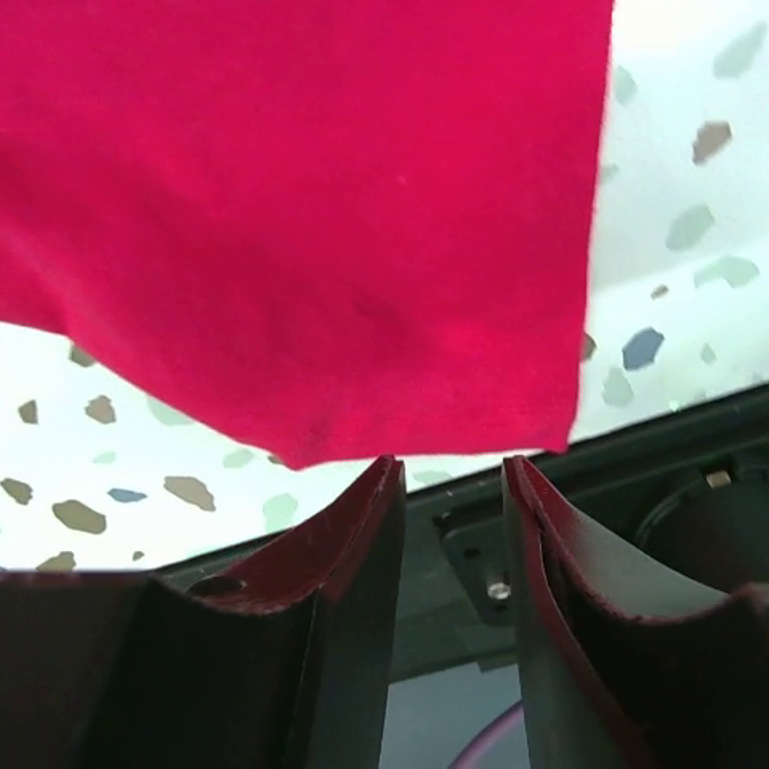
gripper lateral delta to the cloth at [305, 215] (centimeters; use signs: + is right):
-3.7
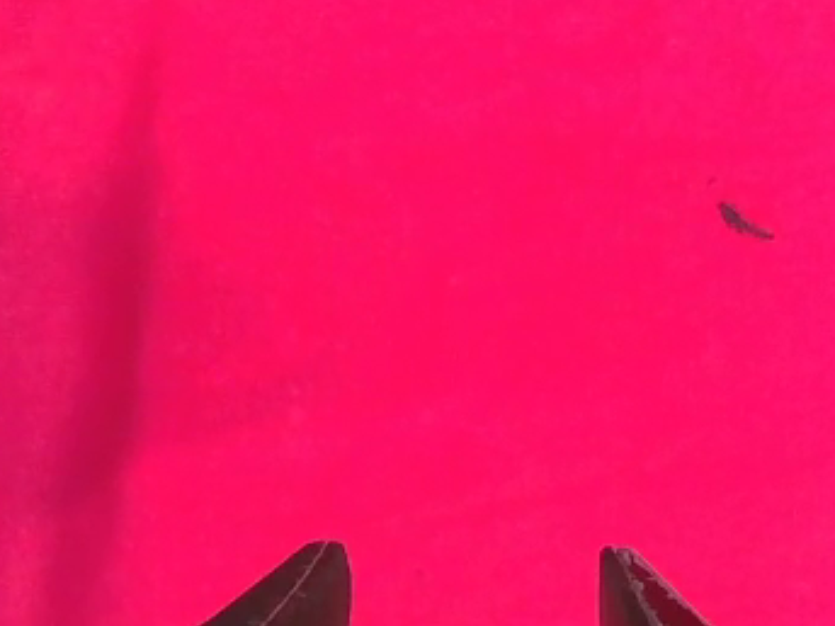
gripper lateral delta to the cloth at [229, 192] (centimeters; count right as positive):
-5.8
